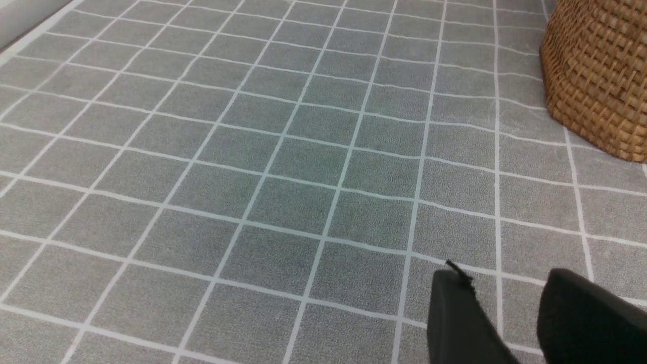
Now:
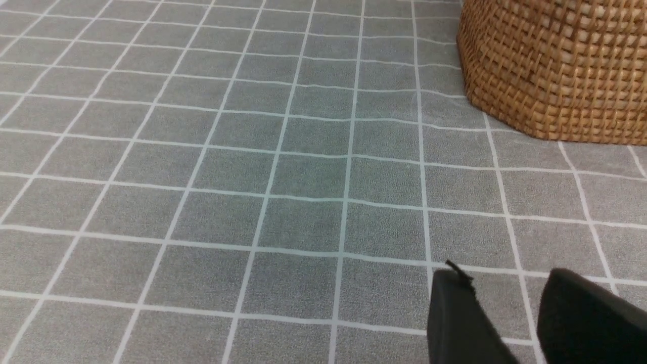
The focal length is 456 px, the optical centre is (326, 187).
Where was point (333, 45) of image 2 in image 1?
[412, 47]
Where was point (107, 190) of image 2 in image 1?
[191, 168]
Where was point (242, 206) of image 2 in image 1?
[315, 196]
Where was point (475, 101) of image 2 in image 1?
[557, 114]
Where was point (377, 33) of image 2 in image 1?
[457, 38]
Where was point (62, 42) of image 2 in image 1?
[155, 26]
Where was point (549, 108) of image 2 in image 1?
[637, 128]
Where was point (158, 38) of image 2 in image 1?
[243, 29]
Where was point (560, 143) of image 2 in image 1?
[644, 166]
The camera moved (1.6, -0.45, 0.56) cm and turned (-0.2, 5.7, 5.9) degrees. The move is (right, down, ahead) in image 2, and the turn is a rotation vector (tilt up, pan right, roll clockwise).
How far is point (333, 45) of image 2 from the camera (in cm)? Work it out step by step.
Match in image 1: (412, 47)
Lens distortion: small
Corrected for the turn = (412, 47) rotated by (0.2, -5.7, -5.9) degrees = (351, 41)
Parallax in x = 351 - 333 = 18 px
Pixels from centre = 351 - 326 = 25 px
Depth = (focal length × move right - pixels from centre × move ahead) / parallax = (456 × 1.6 - 25 × 0.56) / 18 = (729.6 - 14) / 18 = 715.6 / 18 = 39.8 cm
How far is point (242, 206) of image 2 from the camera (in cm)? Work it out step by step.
Match in image 1: (315, 196)
Lens distortion: small
Corrected for the turn = (315, 196) rotated by (0.2, -5.7, -5.9) degrees = (270, 198)
Parallax in x = 270 - 242 = 28 px
Pixels from centre = 270 - 326 = -56 px
Depth = (focal length × move right - pixels from centre × move ahead) / parallax = (456 × 1.6 - (-56) × 0.56) / 28 = (729.6 - (-31.36)) / 28 = 760.96 / 28 = 27.2 cm
